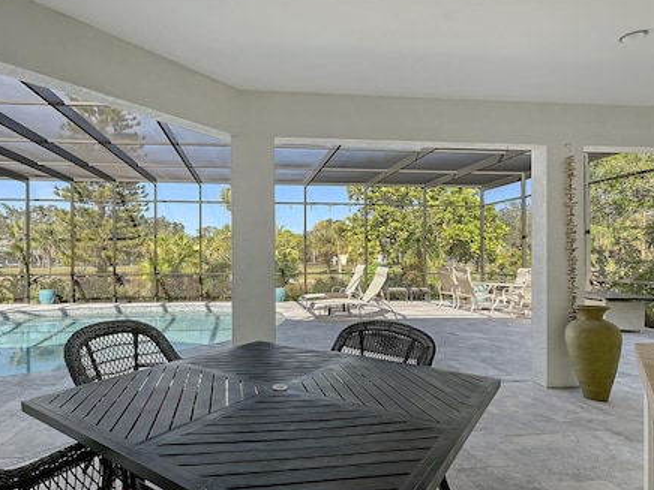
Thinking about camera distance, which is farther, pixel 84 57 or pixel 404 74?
pixel 404 74

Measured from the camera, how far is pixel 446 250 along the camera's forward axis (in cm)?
1216

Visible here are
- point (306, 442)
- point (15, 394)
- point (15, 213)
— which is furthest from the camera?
point (15, 213)

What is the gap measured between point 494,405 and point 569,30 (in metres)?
2.82

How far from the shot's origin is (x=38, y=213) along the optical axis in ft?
34.1

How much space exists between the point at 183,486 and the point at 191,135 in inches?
233

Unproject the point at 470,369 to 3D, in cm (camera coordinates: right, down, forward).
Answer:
(152, 134, 477)

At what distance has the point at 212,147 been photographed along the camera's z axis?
269 inches

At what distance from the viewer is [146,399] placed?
154 cm

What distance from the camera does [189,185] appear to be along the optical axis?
445 inches

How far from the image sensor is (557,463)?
2708 mm

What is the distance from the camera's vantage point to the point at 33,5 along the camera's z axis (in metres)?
2.28

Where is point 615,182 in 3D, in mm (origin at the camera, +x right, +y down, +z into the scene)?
(5562, -1229, 8975)

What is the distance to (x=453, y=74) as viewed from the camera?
3.57 m

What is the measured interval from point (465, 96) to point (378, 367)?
3.00 m

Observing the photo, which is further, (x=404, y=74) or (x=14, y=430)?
(x=404, y=74)

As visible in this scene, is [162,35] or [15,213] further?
[15,213]

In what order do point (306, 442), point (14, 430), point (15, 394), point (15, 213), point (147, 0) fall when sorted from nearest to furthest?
point (306, 442)
point (147, 0)
point (14, 430)
point (15, 394)
point (15, 213)

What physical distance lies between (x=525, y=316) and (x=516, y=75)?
254 inches

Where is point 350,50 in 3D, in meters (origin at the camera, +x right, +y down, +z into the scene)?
(0.15, -1.39, 3.06)

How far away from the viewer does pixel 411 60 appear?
10.8 feet

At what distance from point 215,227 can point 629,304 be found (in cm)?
910

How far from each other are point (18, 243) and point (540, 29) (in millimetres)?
11964
